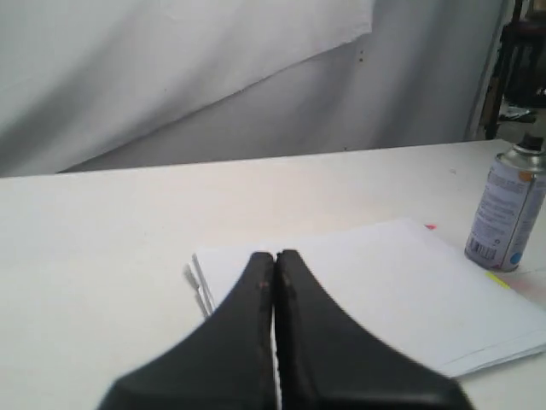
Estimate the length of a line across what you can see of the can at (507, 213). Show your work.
Physical size ≈ 16.0 cm
Opposite edges: (490, 268), (532, 135)
Apparent size = √((532 - 490)² + (268 - 135)²) = 139 px
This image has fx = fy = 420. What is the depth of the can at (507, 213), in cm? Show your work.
Depth = focal length · physical size / apparent size = 420 · 16.0 / 139 = 48.3 cm
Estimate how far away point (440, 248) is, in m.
0.525
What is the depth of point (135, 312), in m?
0.395
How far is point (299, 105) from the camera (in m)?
1.067
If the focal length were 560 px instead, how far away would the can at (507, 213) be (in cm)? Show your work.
Depth = focal length · physical size / apparent size = 560 · 16.0 / 139 = 64.5 cm
